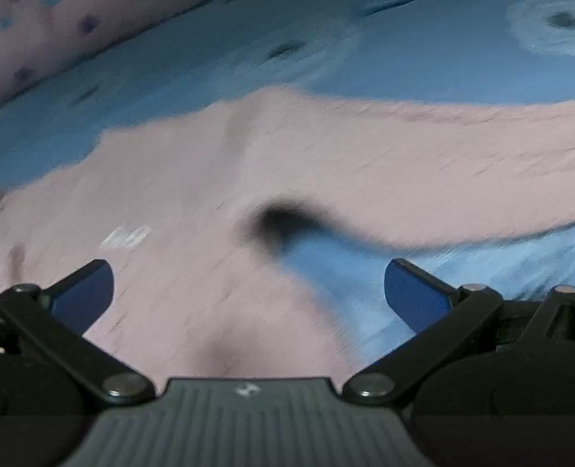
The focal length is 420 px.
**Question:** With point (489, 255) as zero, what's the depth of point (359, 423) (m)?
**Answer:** -0.13 meters

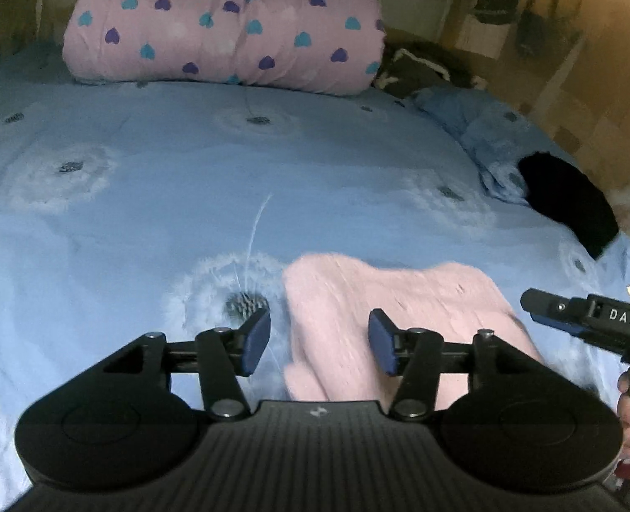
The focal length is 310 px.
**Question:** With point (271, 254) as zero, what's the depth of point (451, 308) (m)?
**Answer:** -0.08 meters

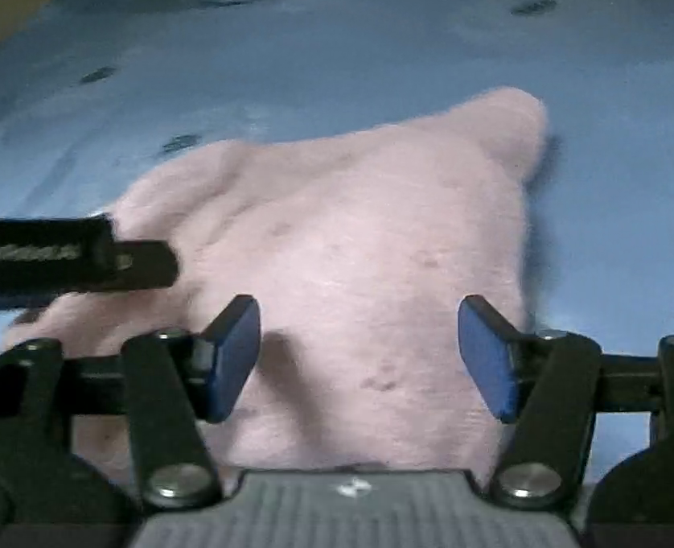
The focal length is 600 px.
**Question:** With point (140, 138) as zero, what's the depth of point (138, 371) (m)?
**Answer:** -0.45 meters

